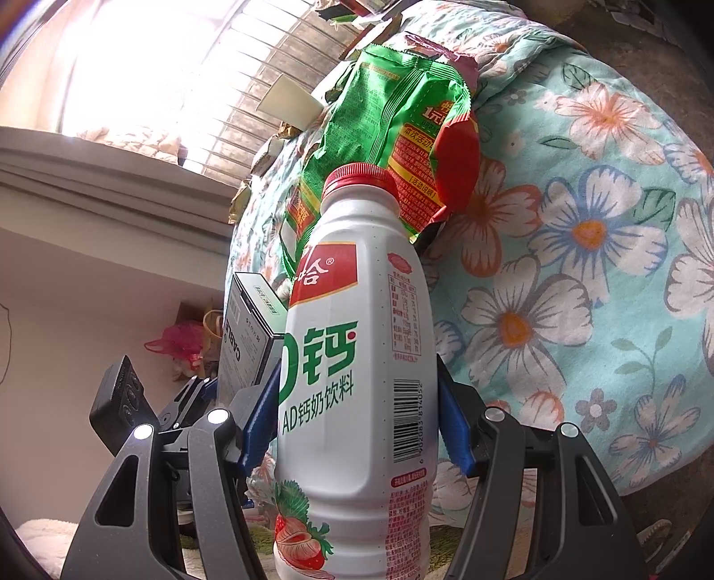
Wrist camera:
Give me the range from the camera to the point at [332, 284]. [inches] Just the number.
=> 3.6
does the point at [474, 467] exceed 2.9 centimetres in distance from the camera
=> yes
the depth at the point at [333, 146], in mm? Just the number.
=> 202
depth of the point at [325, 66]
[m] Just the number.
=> 1.611
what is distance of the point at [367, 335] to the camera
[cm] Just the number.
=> 8.2
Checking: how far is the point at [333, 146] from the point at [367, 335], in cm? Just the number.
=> 18.1
